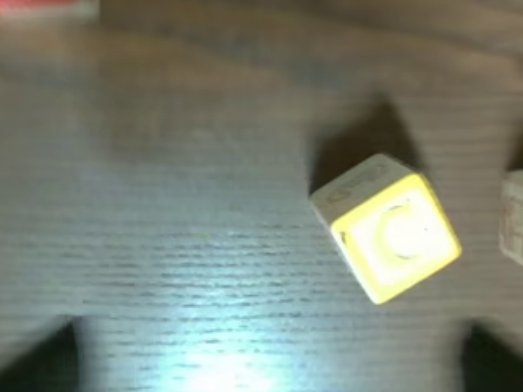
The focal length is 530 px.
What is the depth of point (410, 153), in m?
0.179
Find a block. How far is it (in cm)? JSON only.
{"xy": [378, 206], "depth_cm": 14.9}
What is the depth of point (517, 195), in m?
0.178
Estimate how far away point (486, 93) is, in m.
0.178
